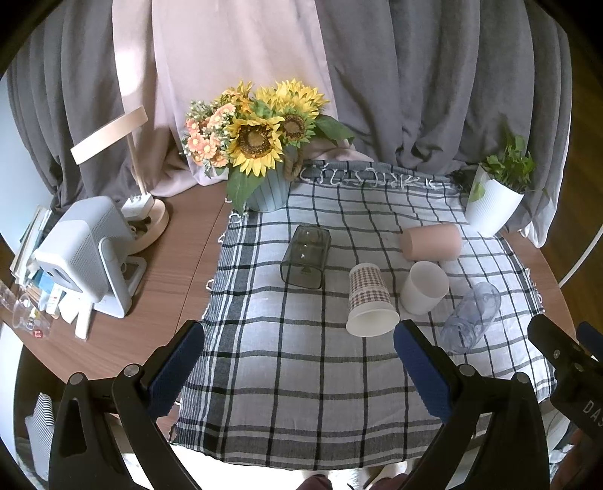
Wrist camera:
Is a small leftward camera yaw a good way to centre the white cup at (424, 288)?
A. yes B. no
B.
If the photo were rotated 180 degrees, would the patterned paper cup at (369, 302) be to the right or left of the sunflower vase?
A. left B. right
A.
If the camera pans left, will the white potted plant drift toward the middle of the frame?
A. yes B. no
B.
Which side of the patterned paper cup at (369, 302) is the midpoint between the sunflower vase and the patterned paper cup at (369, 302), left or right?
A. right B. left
B.
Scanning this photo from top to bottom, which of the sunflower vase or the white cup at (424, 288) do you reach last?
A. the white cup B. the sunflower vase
A.
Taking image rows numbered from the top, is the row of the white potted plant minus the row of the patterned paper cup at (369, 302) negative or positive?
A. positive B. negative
B.
